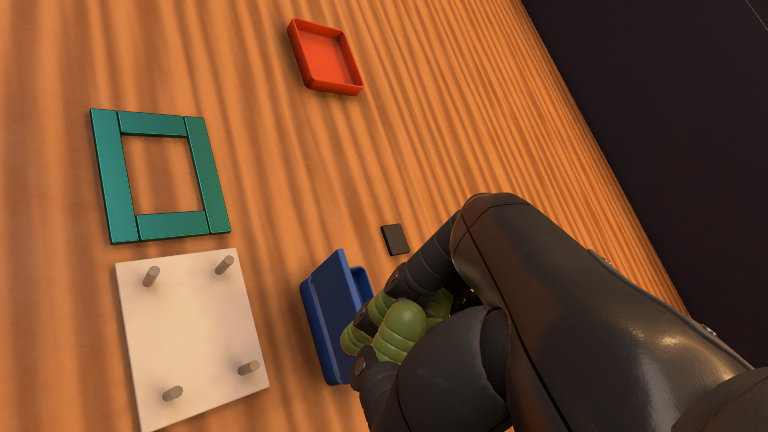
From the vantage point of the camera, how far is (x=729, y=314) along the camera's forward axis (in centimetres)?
118.3

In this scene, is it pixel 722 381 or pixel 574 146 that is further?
pixel 574 146

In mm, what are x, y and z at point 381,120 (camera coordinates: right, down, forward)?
(-5, -177, 744)

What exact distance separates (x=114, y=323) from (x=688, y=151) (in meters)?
1.485

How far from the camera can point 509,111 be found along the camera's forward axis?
43.07 inches

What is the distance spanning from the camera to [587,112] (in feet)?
4.707

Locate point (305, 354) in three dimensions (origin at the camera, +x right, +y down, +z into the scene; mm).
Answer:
(-92, 163, 473)

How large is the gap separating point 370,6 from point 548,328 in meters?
0.948

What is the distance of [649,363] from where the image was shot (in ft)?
0.218

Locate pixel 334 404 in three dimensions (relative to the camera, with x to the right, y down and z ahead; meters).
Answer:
(-0.058, 0.220, 0.469)

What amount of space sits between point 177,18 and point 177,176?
0.255 m

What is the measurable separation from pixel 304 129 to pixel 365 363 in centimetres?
52.3

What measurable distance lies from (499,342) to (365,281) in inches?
17.87

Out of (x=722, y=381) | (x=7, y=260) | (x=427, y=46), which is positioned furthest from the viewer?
(x=427, y=46)

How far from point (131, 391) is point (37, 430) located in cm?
6.5

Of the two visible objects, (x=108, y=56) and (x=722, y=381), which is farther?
(x=108, y=56)

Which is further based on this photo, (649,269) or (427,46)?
(649,269)

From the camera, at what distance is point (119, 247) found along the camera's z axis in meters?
0.406

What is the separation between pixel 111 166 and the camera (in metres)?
0.425

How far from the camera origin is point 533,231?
11.0cm

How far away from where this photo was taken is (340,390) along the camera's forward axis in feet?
1.576

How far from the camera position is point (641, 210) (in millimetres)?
1332

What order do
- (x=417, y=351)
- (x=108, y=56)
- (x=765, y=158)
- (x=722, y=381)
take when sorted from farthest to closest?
(x=765, y=158) > (x=108, y=56) > (x=417, y=351) > (x=722, y=381)
